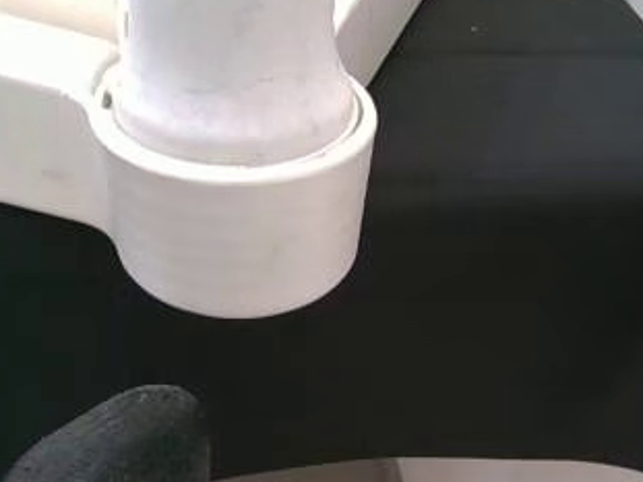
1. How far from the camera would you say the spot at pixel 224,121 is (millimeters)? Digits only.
184
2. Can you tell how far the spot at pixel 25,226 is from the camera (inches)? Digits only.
9.6
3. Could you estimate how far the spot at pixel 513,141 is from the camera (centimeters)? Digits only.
28.2
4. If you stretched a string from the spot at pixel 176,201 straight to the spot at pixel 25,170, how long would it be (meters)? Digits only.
0.059
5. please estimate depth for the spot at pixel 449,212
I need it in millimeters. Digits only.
263
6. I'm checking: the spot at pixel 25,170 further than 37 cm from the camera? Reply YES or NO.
NO
